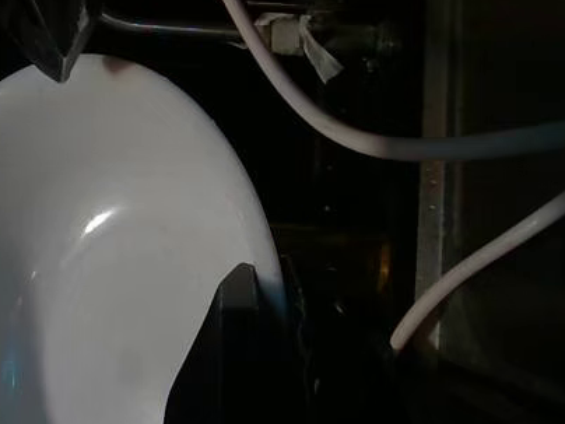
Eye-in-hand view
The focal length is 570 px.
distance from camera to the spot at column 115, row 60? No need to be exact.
about 12 centimeters
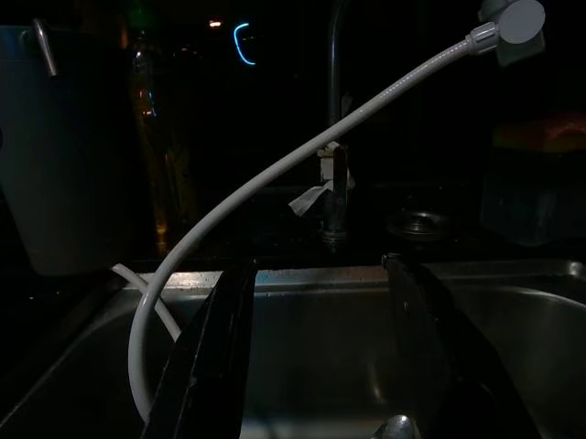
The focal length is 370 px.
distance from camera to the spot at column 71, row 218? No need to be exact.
about 38 centimeters
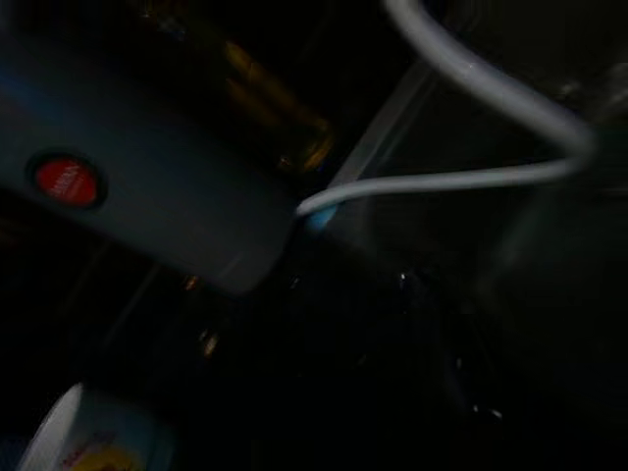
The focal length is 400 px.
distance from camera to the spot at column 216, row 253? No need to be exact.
about 33 centimeters
